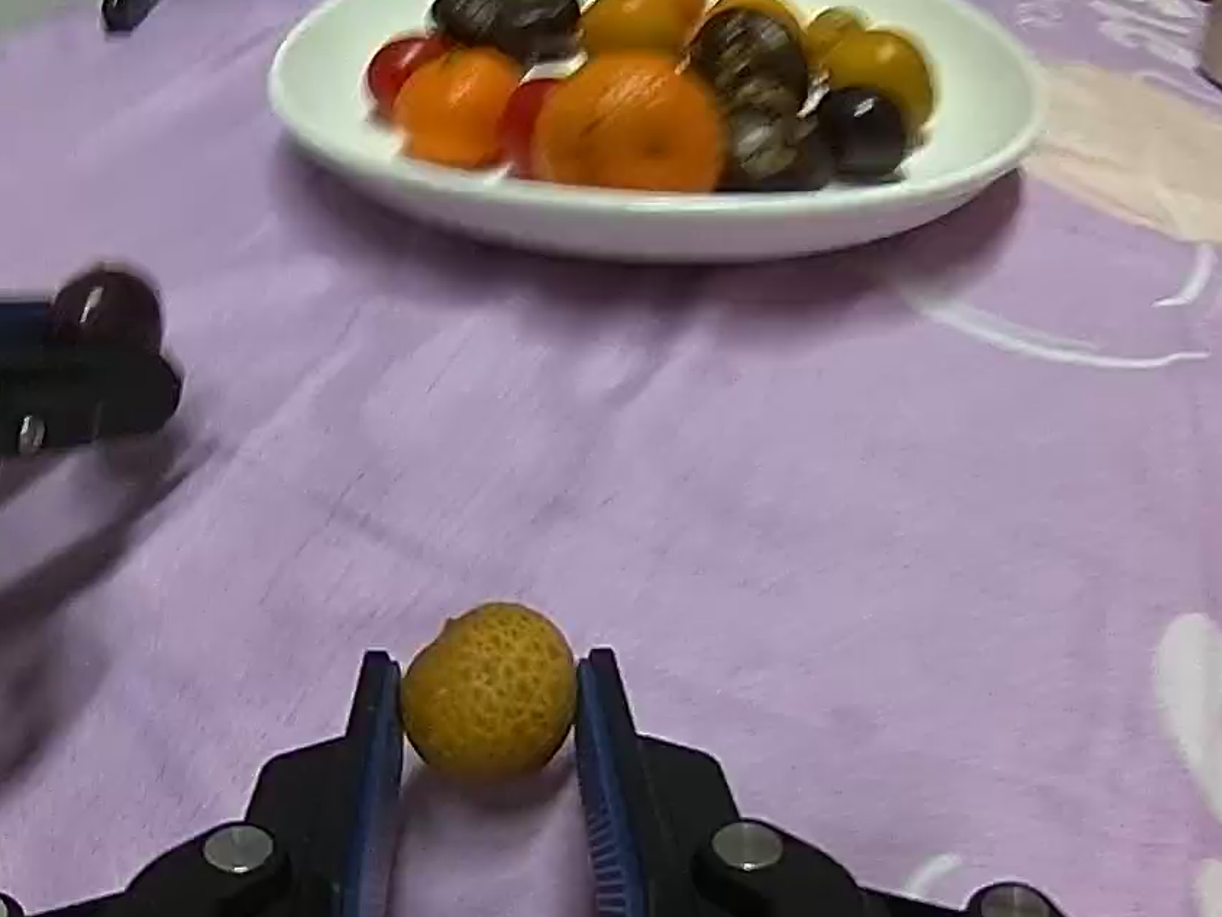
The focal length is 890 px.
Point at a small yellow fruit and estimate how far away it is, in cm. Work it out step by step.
Location: (491, 690)
Opposite edges: (489, 603), (489, 781)
Size in the image = 781 − 603 = 178 px
Real size ≈ 2.5 cm
Depth = focal length × real size ÷ size in the image = 890 × 2.5 ÷ 178 = 12.5 cm
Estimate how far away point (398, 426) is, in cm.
19.3
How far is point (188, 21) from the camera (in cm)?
42.9
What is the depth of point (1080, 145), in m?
0.263
